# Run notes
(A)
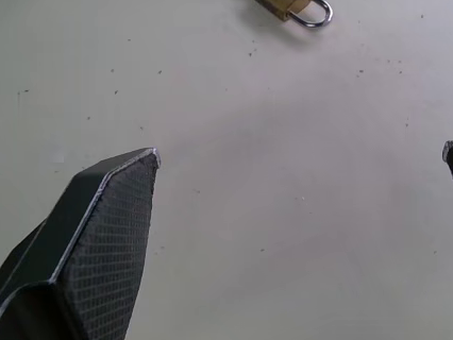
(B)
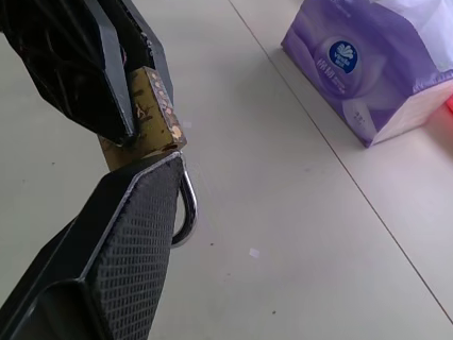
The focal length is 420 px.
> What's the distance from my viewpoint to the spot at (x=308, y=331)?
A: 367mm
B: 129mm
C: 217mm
C
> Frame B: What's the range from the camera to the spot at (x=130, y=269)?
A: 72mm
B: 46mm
A
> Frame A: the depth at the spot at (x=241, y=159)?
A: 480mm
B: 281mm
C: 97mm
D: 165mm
D
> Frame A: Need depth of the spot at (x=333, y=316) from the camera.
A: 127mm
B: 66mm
A
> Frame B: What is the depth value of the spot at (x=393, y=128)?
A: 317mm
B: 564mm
A
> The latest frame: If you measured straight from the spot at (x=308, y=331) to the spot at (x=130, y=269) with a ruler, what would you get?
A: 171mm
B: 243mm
A
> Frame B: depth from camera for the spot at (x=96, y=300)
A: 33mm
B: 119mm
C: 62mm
C
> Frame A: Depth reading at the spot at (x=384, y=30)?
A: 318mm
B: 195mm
B
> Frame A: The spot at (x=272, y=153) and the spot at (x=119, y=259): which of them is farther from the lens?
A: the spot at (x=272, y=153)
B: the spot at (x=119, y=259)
A
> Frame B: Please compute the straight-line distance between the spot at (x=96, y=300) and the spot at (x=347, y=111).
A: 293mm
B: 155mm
A
